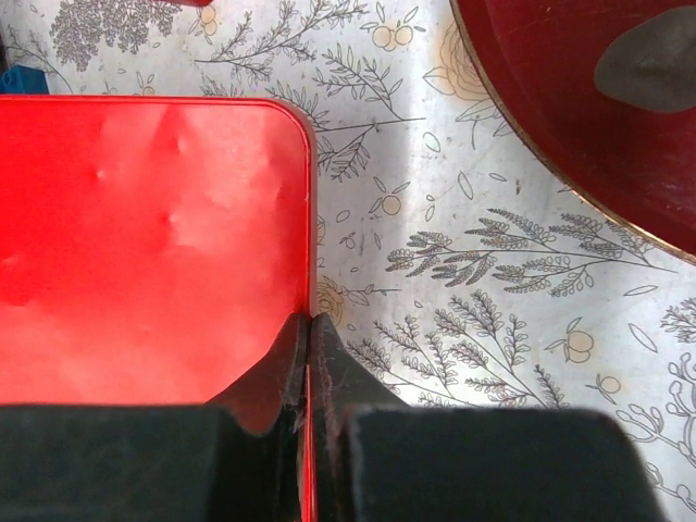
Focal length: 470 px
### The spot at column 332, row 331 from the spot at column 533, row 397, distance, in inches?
about 5.0 inches

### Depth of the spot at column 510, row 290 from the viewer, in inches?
about 8.2 inches

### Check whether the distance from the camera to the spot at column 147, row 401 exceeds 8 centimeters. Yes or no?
yes

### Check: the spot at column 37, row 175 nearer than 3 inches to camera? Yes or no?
no

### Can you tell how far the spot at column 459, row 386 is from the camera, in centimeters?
about 22.3 centimeters

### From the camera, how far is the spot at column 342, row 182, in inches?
about 9.2 inches

